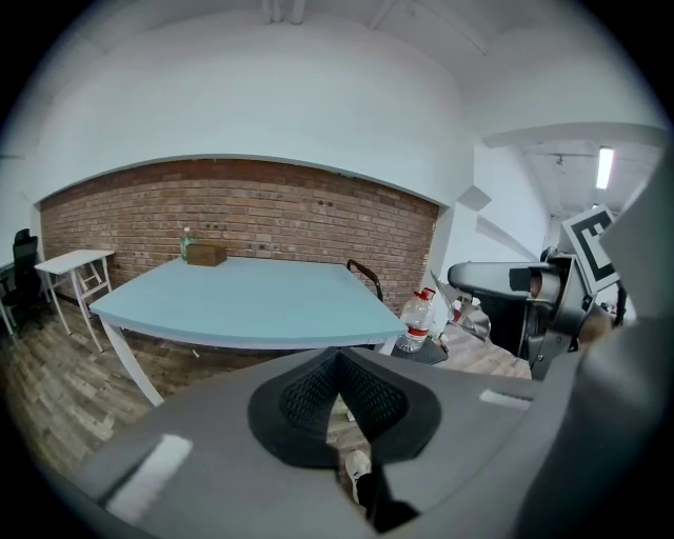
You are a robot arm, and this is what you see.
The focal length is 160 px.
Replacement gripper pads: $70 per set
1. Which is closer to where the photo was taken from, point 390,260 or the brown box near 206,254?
the brown box near 206,254
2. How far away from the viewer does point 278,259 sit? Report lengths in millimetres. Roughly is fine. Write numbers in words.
one thousand one hundred two millimetres
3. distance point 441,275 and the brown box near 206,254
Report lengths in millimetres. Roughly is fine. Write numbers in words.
one thousand seven hundred ninety-eight millimetres
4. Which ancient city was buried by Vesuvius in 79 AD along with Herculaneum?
Pompeii was buried by that eruption.
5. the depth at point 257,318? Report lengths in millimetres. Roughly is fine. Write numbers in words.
four hundred forty-nine millimetres
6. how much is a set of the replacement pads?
$70 per set
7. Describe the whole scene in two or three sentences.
A light blue table with white legs stands in front of a brick wall with white wall above it, and a small brown box and a green bottle sit on its far side. A smaller white table and a dark chair are to the left, on a wood-look floor. On the right there's a big clear bottle with a red cap, plus some grey equipment with a black-and-white marker.
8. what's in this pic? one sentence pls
A fisheye view over a gripper's dark fingers toward a pale blue table in a room with a brick wall.
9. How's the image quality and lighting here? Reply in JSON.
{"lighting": "indoor, adequate", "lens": "fisheye with dark corners", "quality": "usable, slightly soft"}
